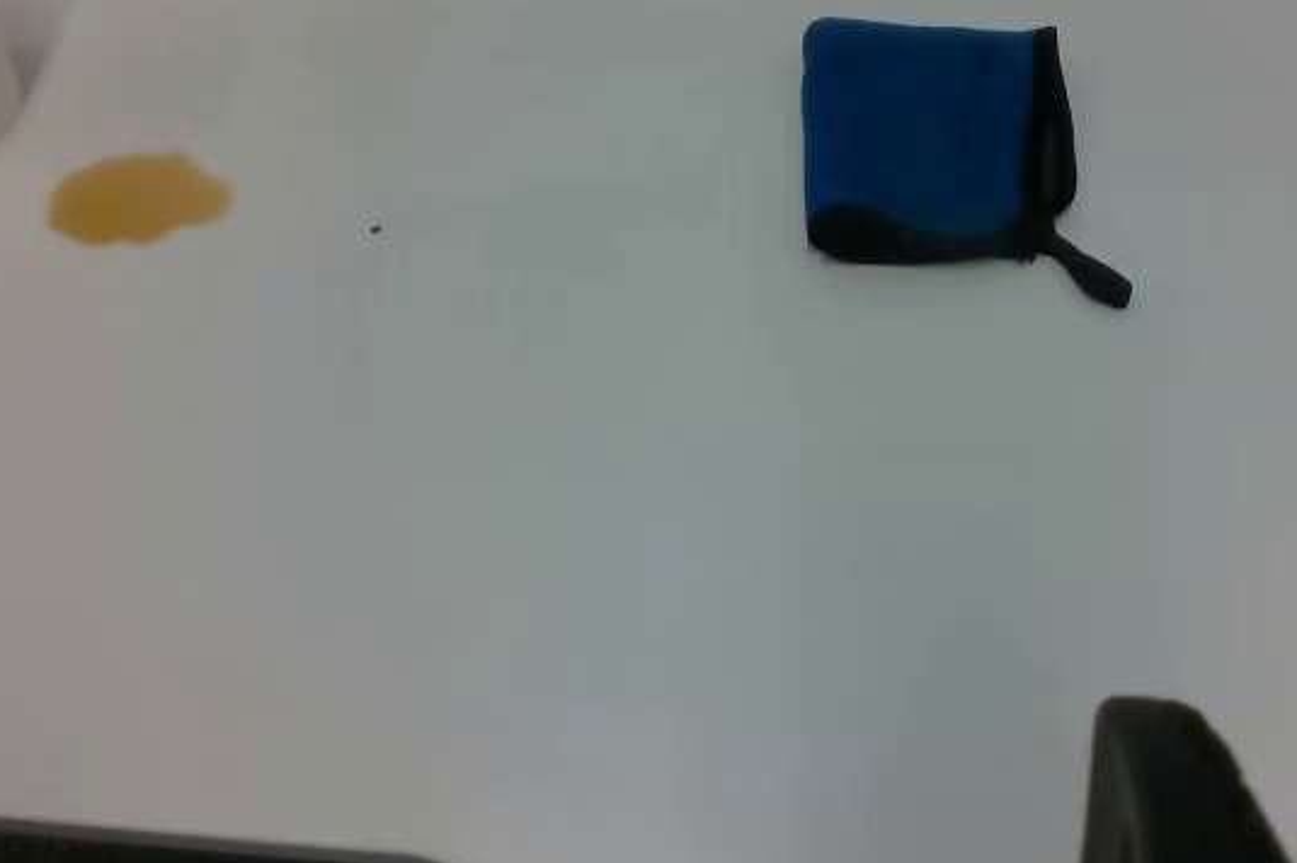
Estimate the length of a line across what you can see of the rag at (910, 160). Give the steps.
Real span ≈ 11.0 cm
Endpoints: (803, 155), (1074, 168)
Span in pixels = sqrt((1074 - 803)^2 + (168 - 155)^2) = 271 px
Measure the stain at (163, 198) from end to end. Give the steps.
Real span ≈ 7.1 cm
Endpoints: (52, 198), (231, 198)
Span in pixels = 231 - 52 = 179 px
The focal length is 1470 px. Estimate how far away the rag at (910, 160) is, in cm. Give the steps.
Distance from the camera = focal length * real span / span in pixels = 1470 * 11.0 / 271 = 59.7 cm
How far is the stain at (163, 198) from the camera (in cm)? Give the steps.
Distance from the camera = focal length * real span / span in pixels = 1470 * 7.1 / 179 = 58.3 cm
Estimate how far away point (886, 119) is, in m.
0.60
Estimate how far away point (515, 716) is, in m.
0.48
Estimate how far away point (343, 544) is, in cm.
51.7
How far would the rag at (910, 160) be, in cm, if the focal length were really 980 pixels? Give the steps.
Distance from the camera = focal length * real span / span in pixels = 980 * 11.0 / 271 = 39.8 cm
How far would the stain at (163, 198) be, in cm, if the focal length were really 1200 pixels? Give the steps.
Distance from the camera = focal length * real span / span in pixels = 1200 * 7.1 / 179 = 47.6 cm
